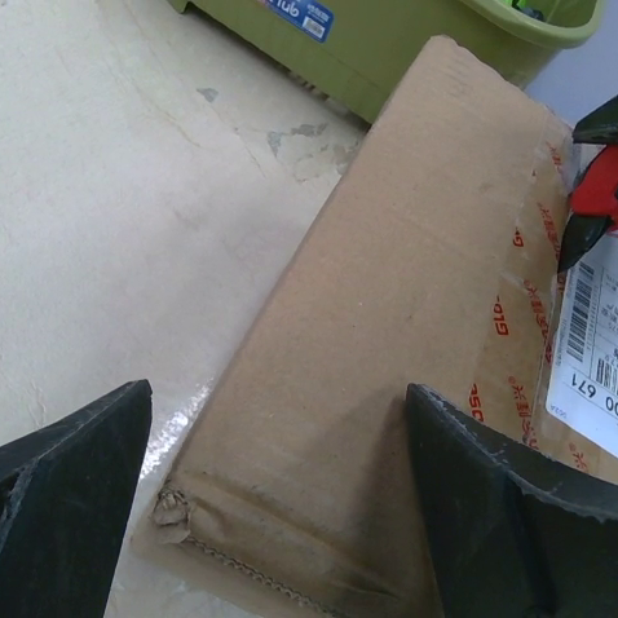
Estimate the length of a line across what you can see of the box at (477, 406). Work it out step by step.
Physical span: about 12.3 cm
Edges: (276, 286), (592, 474)
Apparent span = sqrt((592 - 276)^2 + (474 - 286)^2) = 368 px
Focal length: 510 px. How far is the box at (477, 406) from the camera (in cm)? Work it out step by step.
Depth = focal length * physical span / apparent span = 510 * 12.3 / 368 = 17.0 cm
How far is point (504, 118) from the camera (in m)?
0.235
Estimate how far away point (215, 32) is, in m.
0.476
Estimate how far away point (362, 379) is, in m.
0.153
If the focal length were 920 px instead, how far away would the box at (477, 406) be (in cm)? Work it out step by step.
Depth = focal length * physical span / apparent span = 920 * 12.3 / 368 = 30.8 cm
